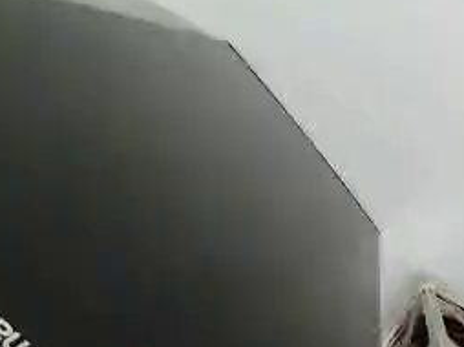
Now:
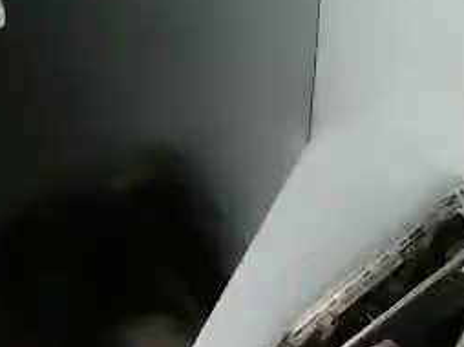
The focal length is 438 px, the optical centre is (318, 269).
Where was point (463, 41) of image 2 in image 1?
[391, 164]
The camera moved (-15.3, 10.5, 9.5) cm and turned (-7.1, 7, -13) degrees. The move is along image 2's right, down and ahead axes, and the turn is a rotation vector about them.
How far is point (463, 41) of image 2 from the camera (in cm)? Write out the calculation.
In image 1: (391, 164)
Lens distortion: small
Corrected for the turn = (391, 164) rotated by (7.1, -7, 13) degrees = (367, 121)
Disparity in x = 367 - 463 = -96 px
Pixels from centre = 367 - 318 = 49 px
Depth = (focal length × move right - pixels from centre × move ahead) / disparity = (438 × (-15.3) - 49 × 9.5) / (-96) = (-6701.4 - 465.5) / (-96) = -7166.9 / (-96) = 74.7 cm
